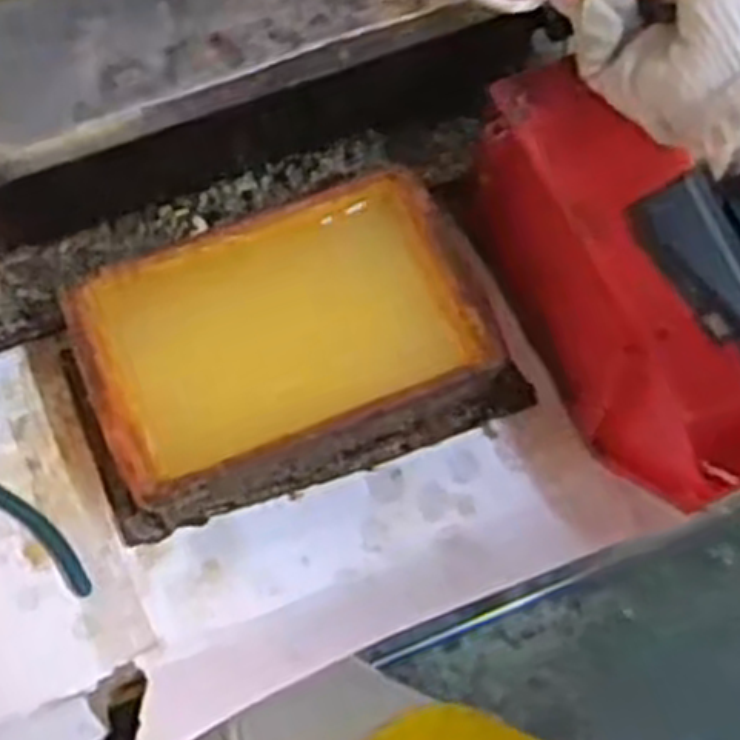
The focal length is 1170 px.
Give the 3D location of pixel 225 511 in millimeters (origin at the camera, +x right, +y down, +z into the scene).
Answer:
(-77, 75, 625)

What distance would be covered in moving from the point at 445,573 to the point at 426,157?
25.3cm

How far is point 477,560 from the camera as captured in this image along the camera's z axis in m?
0.615

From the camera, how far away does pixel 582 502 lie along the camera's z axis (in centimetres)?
65.1

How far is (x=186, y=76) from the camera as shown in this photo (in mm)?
638

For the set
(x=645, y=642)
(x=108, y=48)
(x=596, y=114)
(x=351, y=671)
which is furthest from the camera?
(x=645, y=642)

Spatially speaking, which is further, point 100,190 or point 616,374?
point 100,190

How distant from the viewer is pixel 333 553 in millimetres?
620

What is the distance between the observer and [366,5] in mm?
658

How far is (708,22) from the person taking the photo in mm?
496

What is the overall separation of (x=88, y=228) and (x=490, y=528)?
11.39 inches

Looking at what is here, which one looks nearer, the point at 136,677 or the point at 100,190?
the point at 136,677

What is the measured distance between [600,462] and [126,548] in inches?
10.13

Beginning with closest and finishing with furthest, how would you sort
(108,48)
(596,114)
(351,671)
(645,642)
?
(596,114), (108,48), (351,671), (645,642)

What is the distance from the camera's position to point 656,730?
55.25 inches

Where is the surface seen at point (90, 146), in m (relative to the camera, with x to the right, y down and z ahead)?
(-0.148, -0.118, 0.615)

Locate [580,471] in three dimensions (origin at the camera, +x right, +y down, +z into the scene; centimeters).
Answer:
(11.7, 5.6, 65.1)

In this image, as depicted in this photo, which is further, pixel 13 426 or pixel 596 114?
pixel 13 426

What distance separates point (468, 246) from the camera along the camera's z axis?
0.695 metres

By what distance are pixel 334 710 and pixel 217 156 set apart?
33.2cm

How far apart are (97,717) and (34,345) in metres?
0.204

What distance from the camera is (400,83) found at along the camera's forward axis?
0.716m

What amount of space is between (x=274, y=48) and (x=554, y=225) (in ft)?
0.629
